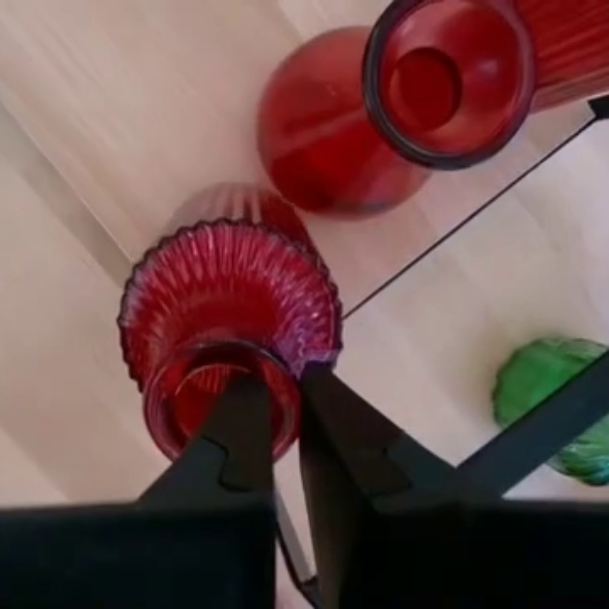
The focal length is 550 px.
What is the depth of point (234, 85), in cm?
22.5
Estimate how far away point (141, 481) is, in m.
0.289
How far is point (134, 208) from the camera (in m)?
0.227
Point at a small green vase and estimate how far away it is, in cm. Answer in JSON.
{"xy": [606, 454], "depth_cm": 24.8}
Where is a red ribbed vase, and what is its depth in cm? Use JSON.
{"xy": [230, 313], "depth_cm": 11.6}
